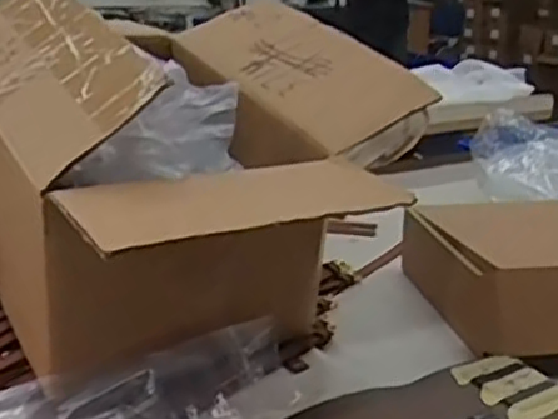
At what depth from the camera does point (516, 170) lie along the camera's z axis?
1.310 m

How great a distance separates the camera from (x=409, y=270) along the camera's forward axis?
1.007 m

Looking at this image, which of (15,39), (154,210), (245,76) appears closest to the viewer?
(154,210)

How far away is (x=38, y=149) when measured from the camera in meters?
0.637

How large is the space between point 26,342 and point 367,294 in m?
0.397

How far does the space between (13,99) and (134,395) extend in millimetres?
269

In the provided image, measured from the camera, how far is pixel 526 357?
2.507ft

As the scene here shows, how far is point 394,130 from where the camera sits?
75.0 centimetres

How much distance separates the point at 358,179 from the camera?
0.657 meters

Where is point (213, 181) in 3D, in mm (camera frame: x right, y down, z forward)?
(-50, -21, 635)

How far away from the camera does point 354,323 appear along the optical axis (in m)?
0.877

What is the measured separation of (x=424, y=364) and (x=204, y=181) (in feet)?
0.942

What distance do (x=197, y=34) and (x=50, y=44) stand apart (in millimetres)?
280

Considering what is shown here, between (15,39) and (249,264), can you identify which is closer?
(249,264)

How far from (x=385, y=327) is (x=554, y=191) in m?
0.512

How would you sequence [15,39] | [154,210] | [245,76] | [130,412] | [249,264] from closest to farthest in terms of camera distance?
[154,210] < [130,412] < [249,264] < [15,39] < [245,76]

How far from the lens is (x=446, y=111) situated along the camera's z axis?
154.6 centimetres

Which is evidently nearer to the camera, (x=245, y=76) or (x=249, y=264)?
(x=249, y=264)

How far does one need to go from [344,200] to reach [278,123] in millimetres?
220

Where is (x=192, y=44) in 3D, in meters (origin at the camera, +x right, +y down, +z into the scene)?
(-0.102, -0.197, 0.997)

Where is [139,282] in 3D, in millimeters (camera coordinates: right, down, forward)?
(-114, 60, 682)

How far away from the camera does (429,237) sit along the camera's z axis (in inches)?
35.99

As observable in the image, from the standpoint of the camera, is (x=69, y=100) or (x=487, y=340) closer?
(x=69, y=100)
